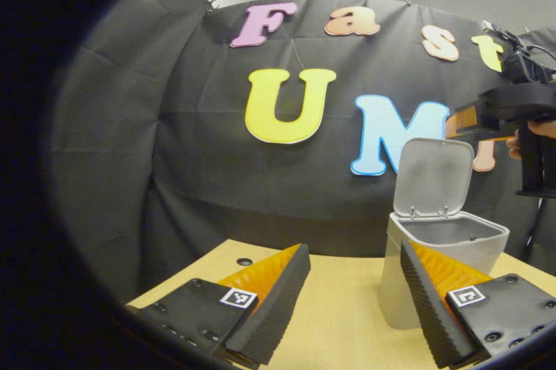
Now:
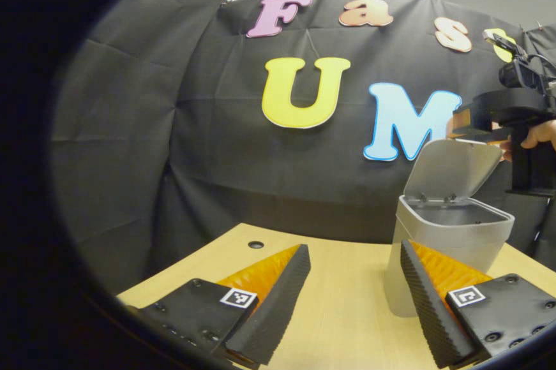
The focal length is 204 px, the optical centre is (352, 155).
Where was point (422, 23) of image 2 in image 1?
[410, 31]
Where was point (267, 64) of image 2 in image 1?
[251, 76]
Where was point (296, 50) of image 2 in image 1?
[281, 61]
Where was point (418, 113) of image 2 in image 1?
[406, 125]
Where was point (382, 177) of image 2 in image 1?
[371, 192]
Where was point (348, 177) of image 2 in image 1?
[336, 192]
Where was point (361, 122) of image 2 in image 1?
[348, 136]
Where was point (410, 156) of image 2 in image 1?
[399, 169]
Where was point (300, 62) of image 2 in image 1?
[285, 73]
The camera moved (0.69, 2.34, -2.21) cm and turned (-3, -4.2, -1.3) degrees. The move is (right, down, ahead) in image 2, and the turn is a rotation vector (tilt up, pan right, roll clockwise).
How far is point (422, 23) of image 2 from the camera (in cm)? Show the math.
In image 1: (410, 31)
Lens distortion: too large to triangulate
Estimated depth ≈ 78.5 cm
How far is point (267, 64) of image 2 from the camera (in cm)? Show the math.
In image 1: (251, 76)
Lens distortion: too large to triangulate
Estimated depth ≈ 78.6 cm
